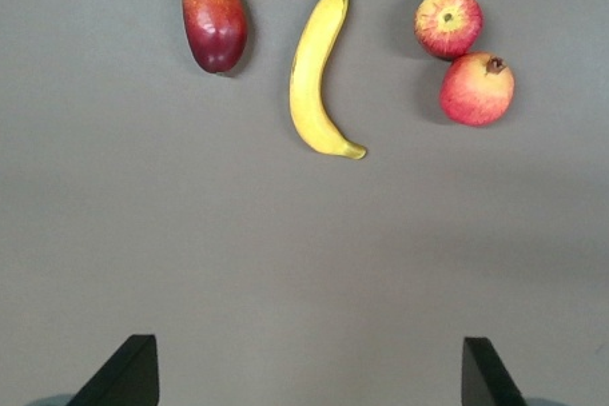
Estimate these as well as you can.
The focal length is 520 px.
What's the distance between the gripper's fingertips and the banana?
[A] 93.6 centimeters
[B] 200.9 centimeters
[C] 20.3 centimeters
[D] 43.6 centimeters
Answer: [D]
